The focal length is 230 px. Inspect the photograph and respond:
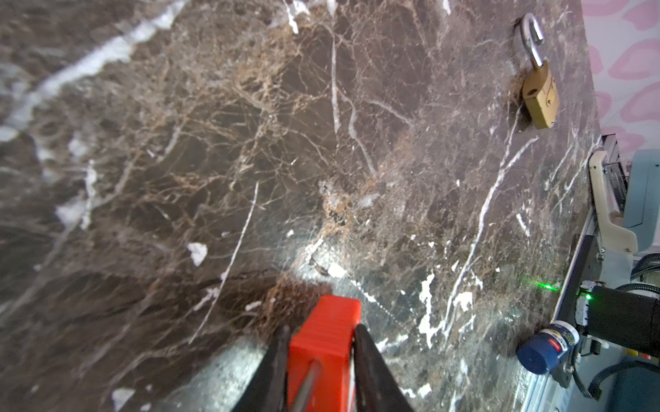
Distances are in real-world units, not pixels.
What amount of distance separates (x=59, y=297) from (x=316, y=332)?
0.084 metres

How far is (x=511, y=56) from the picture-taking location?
0.215 m

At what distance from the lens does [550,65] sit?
0.262 m

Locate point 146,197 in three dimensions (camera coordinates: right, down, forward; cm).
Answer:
(-6.3, -0.3, 8.4)

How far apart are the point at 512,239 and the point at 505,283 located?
0.133 ft

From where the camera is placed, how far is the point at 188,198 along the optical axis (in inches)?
3.56

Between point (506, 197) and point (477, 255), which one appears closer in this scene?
point (477, 255)

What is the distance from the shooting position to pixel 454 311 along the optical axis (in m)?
0.184

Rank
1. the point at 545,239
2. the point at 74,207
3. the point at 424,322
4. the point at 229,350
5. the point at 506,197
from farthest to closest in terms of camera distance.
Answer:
1. the point at 545,239
2. the point at 506,197
3. the point at 424,322
4. the point at 229,350
5. the point at 74,207

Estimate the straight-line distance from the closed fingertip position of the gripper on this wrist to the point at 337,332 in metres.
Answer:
0.014

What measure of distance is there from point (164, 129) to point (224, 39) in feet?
0.141

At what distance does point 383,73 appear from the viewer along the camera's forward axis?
0.138 meters

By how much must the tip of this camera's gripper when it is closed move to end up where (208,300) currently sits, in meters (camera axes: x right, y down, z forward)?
(-0.045, -0.014, 0.001)

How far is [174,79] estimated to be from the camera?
0.087 m

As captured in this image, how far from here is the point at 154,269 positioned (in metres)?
0.086

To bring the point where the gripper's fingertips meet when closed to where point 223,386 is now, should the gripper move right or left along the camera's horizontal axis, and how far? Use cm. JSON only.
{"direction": "left", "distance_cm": 4.1}

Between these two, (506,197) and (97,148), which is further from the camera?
(506,197)

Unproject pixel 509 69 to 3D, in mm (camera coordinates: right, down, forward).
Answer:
(175, -119, 214)

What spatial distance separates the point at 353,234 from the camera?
5.14 inches

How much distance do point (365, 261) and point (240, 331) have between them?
74 millimetres

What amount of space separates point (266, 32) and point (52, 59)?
0.073 m

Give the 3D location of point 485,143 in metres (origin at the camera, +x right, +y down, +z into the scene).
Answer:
(0.141, -0.050, 0.197)

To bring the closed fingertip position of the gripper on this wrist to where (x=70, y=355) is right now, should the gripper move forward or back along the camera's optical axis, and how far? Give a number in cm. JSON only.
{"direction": "back", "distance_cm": 1.9}

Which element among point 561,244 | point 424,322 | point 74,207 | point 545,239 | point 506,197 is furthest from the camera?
point 561,244

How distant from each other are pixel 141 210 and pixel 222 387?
7.7 centimetres

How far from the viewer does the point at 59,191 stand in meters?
0.073

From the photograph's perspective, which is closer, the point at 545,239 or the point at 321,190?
the point at 321,190
